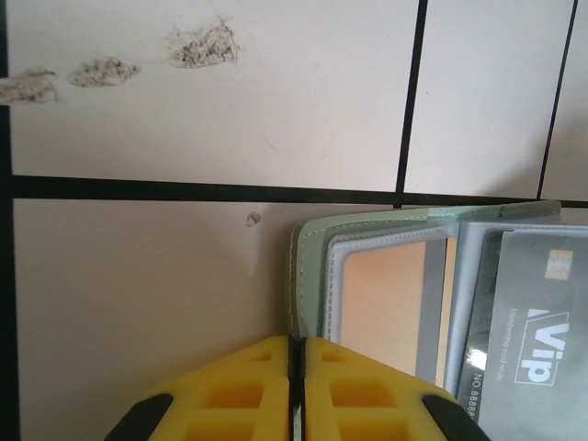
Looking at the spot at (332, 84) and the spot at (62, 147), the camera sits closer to the spot at (62, 147).
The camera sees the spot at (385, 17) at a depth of 3.9 inches.
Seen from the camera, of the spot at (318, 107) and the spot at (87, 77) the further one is the spot at (318, 107).
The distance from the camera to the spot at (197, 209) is 3.1 inches.
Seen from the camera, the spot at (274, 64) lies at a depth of 3.3 inches.
